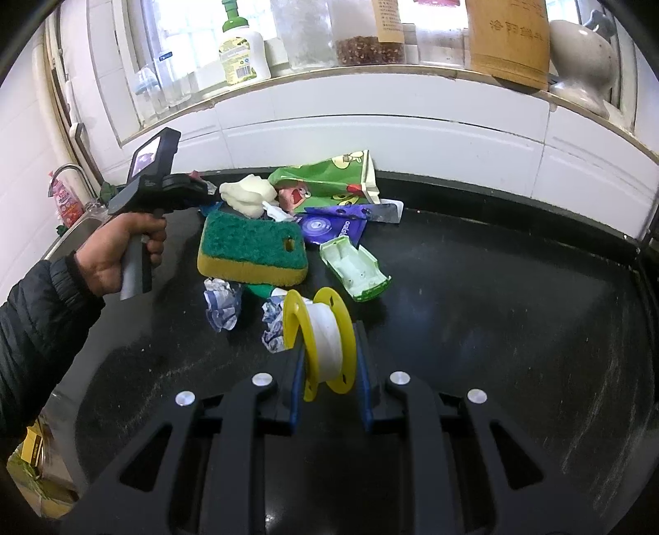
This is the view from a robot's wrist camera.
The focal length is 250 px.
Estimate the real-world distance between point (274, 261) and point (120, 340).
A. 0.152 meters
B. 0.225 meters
B

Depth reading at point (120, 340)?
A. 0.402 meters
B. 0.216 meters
B

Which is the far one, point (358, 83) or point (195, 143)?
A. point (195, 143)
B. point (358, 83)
A

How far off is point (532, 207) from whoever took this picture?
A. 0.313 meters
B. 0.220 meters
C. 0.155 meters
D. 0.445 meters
B

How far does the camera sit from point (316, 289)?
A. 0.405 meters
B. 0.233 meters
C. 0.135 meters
B

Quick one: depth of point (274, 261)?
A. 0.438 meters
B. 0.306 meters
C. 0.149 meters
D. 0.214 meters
D

